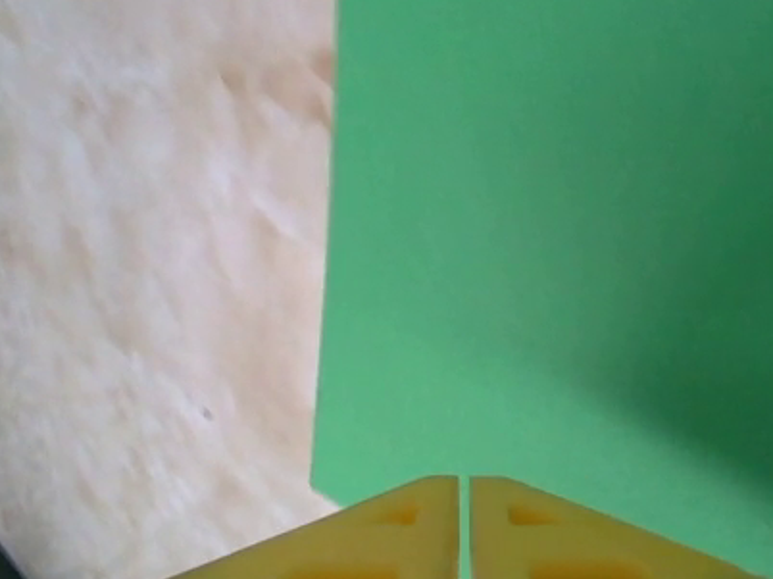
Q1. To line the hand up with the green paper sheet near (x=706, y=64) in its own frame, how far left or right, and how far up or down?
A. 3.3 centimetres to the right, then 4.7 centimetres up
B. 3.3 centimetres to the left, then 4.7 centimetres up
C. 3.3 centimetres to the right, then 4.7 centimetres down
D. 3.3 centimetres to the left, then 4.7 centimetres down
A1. A. 3.3 centimetres to the right, then 4.7 centimetres up

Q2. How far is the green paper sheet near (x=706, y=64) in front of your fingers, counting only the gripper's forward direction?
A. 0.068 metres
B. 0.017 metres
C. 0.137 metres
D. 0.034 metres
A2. D. 0.034 metres

